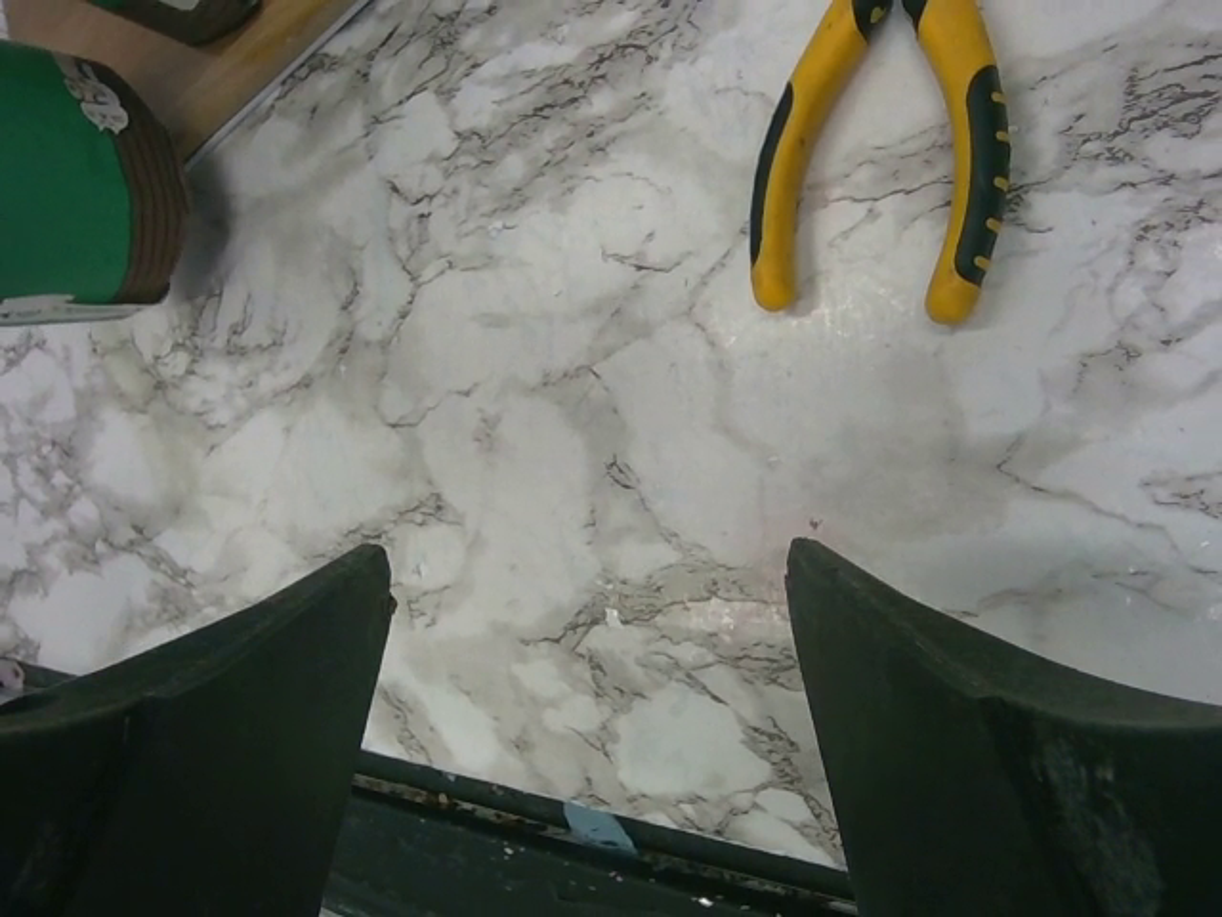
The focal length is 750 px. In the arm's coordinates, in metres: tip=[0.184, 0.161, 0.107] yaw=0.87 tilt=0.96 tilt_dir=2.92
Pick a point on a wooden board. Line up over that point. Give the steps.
Wooden board: at (197, 86)
Going straight down, the gripper lands at: (768, 511)
Offset right in the image ~ -0.271 m
Offset up in the image ~ 0.188 m
Image right, in the arm's axes = (cos(yaw), sin(yaw)) = (cos(0.87), sin(0.87)) = (0.645, 0.764)
Image up, in the arm's axes = (-sin(yaw), cos(yaw)) = (-0.764, 0.645)
Move = offset right * image right + offset up * image up = -0.271 * (0.645, 0.764) + 0.188 * (-0.764, 0.645) = (-0.318, -0.086) m
Target = tip + move = (0.184, 0.161) + (-0.318, -0.086) = (-0.134, 0.075) m
Length of the move = sqrt((-0.318)**2 + (-0.086)**2) = 0.329 m
Lined up to begin with (within 0.02 m)? 0.329 >= 0.02, so no
